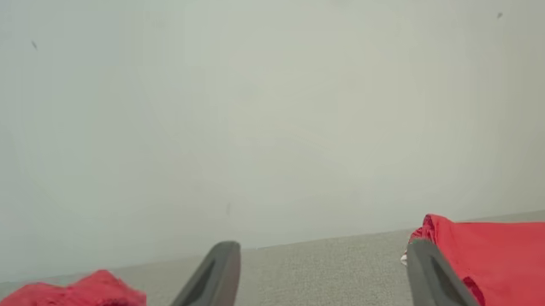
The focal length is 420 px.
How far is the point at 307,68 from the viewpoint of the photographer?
1.803 ft

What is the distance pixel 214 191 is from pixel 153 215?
95 millimetres

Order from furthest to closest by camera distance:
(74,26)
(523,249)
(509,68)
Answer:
(74,26) → (509,68) → (523,249)

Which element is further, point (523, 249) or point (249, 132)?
point (249, 132)

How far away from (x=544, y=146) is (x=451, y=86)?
0.154 m

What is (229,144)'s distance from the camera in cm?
58.3

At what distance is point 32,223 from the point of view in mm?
642

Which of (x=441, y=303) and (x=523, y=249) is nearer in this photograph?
(x=441, y=303)

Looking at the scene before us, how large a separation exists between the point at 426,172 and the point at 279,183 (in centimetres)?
20.1

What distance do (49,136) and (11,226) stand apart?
0.509 feet

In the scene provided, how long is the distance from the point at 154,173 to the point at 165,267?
0.190 metres

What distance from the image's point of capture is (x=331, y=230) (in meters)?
0.591

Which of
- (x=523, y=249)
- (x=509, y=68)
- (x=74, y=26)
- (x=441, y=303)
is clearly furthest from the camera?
(x=74, y=26)

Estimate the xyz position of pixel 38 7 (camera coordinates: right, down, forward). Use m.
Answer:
(-0.270, -0.166, 0.577)

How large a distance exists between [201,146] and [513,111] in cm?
40.9

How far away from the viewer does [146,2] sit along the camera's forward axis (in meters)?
0.559

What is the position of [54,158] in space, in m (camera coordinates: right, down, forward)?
(-0.287, 0.011, 0.616)

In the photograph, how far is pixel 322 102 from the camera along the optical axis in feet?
1.822

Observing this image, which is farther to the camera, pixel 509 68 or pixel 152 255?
pixel 152 255

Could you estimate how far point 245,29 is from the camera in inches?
21.68

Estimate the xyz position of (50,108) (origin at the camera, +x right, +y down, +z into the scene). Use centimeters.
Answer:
(-27.9, -5.3, 60.2)

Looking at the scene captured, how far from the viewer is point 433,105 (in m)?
0.537

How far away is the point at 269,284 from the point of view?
361 millimetres
